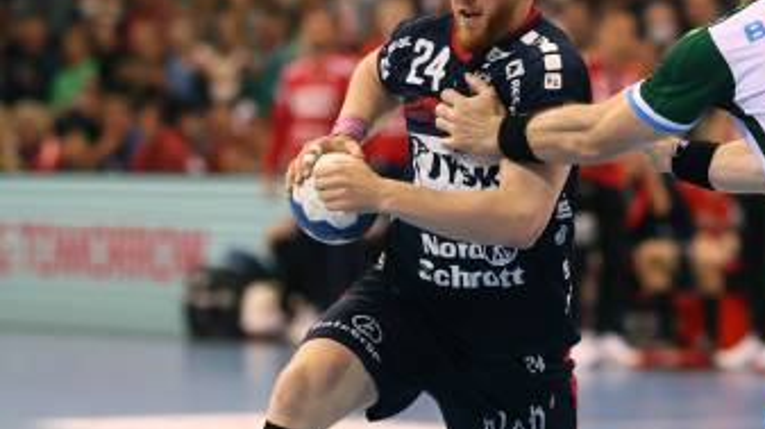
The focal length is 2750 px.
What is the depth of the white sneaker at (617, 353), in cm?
2085.9
